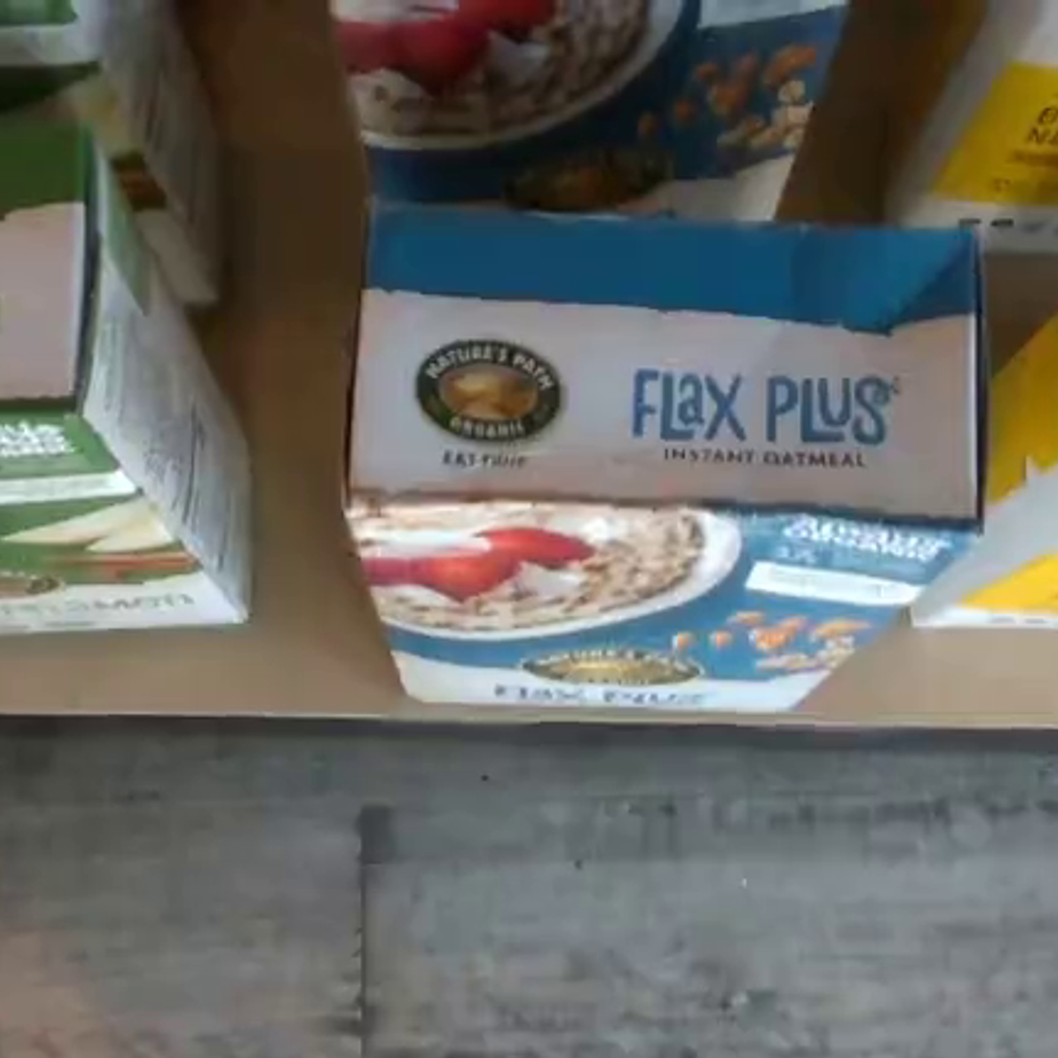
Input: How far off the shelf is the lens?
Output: It's 47.8 cm up.
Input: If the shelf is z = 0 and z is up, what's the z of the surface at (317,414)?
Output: Its height is 0.0 cm.
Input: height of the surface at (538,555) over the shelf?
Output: It's 16.6 cm up.
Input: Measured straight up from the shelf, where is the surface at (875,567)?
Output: Its height is 17.6 cm.
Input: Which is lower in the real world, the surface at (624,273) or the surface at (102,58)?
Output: It's the surface at (102,58).
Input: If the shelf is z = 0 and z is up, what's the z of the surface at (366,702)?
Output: Its height is 0.0 cm.
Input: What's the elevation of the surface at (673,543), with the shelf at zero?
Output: It's 17.5 cm up.
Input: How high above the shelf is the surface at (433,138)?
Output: Its height is 11.3 cm.
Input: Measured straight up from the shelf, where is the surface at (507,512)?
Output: Its height is 19.5 cm.
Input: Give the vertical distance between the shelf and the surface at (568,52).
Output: It's 14.8 cm up.
